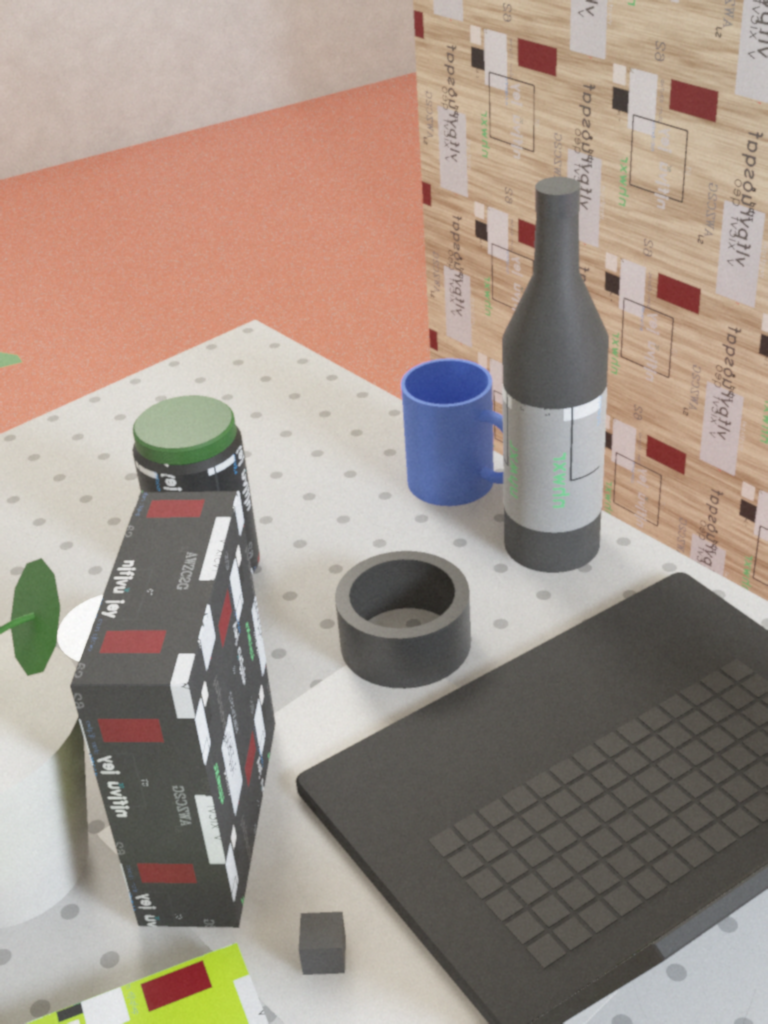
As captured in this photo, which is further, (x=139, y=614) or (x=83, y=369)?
(x=83, y=369)

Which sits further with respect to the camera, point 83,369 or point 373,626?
point 83,369

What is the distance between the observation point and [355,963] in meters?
0.76

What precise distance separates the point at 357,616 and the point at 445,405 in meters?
0.21

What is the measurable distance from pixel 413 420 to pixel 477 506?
0.308ft

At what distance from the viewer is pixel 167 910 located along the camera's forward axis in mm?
775

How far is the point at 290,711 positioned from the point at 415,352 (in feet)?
6.30

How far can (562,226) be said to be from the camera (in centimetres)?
87.8

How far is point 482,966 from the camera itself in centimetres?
73.7

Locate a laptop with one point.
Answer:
[570, 803]

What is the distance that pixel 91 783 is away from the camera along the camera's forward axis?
881 millimetres

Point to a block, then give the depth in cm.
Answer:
(322,943), 74.1 cm

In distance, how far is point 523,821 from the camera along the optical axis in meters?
0.82

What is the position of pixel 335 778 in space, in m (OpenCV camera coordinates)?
(-0.031, 0.172, 0.855)

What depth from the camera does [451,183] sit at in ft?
4.73

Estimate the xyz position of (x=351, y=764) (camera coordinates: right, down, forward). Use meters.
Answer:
(-0.021, 0.165, 0.864)

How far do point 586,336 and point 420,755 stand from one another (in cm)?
30.8

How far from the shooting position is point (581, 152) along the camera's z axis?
1274 mm

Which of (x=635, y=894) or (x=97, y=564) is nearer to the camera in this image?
(x=635, y=894)
